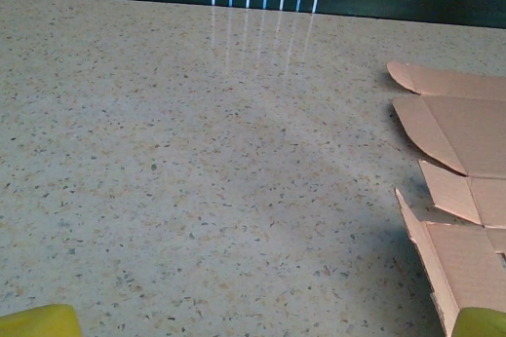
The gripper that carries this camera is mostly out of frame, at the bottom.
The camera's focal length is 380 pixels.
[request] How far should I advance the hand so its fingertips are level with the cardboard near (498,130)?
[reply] 0.228 m.
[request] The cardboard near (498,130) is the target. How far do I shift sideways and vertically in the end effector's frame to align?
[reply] Right by 0.188 m; down by 0.024 m.
